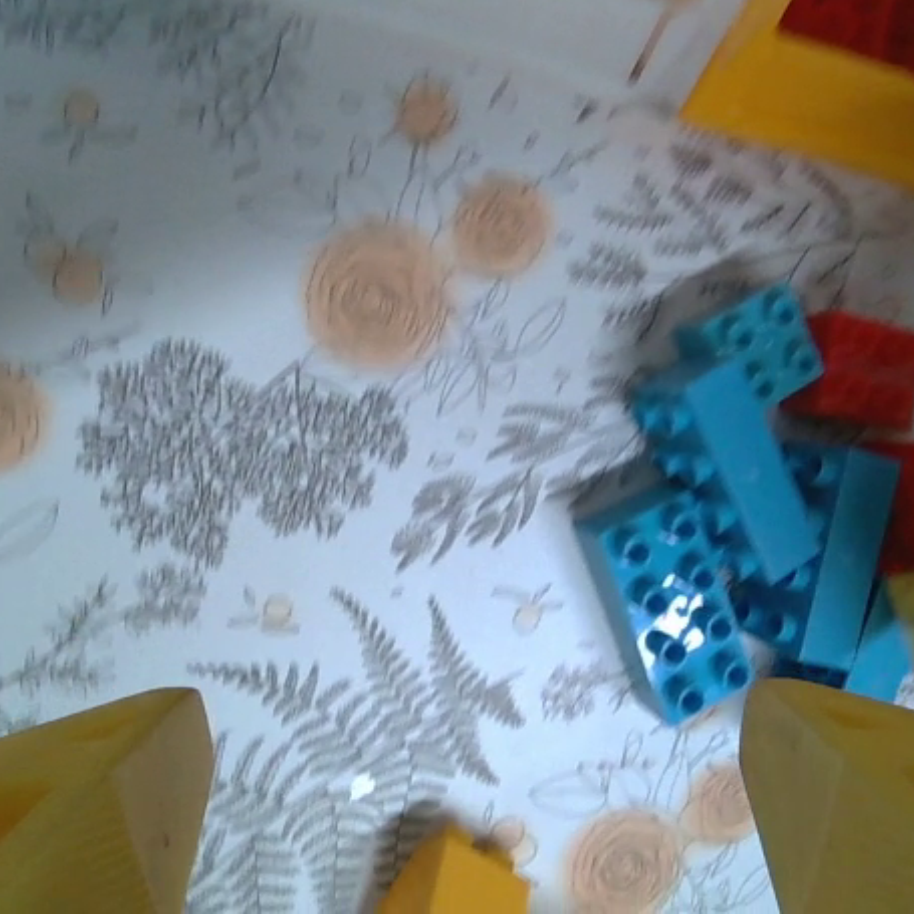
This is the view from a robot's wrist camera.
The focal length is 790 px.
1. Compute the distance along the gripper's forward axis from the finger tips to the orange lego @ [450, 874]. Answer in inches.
About 2.8 in
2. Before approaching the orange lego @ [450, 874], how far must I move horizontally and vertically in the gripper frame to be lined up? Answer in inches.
0.2 in to the left, 5.1 in down
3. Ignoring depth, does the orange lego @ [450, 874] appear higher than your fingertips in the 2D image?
No
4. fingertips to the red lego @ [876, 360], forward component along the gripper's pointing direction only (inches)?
About 6.2 in
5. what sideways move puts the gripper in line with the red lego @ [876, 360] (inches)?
5.0 in to the right
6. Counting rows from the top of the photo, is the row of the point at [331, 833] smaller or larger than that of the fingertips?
Larger
